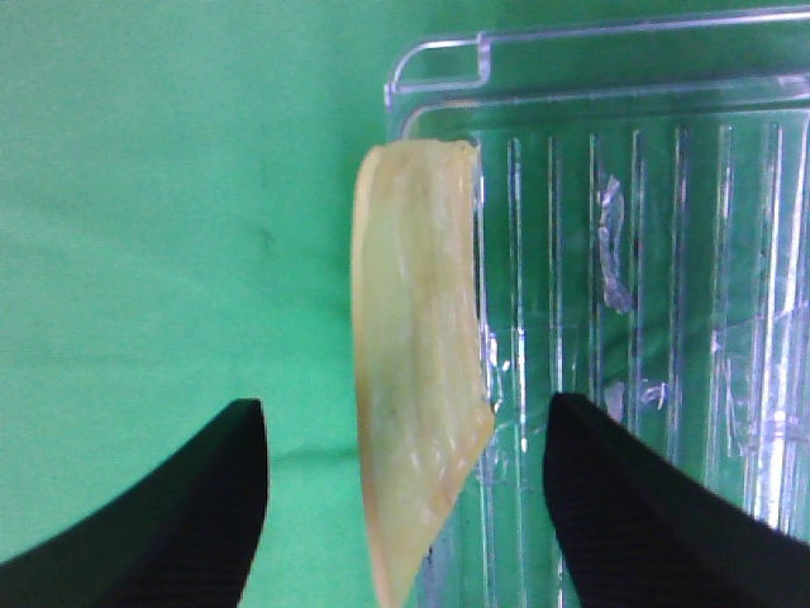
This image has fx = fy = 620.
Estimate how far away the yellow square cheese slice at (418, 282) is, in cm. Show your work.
True size ≈ 8.8 cm
Edges: (412, 139), (431, 544)
Apparent size = √((431 − 412)² + (544 − 139)²) = 405 px
Depth = focal length × true size / apparent size = 620 × 8.8 / 405 = 13.5 cm
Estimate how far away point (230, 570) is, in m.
0.099
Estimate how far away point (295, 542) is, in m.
0.212
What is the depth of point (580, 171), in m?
0.173
